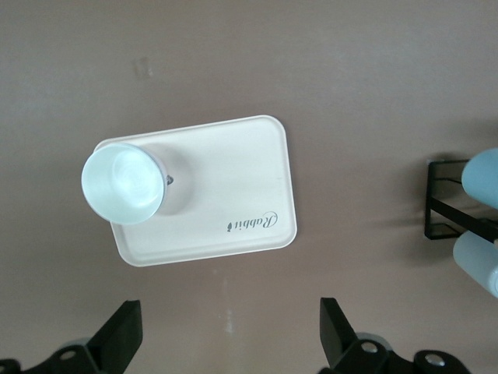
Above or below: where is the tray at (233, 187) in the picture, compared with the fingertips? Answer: above
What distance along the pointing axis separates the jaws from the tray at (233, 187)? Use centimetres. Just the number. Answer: 33.6
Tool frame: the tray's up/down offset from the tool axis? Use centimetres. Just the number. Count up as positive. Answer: 3.8
